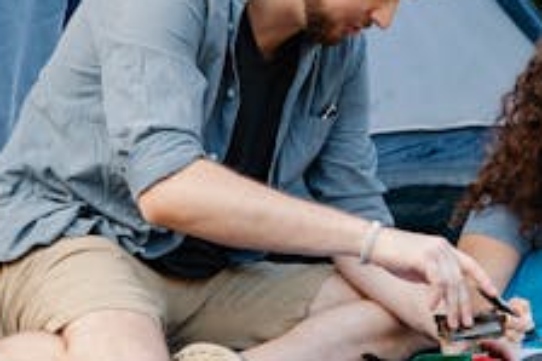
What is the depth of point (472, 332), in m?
2.46
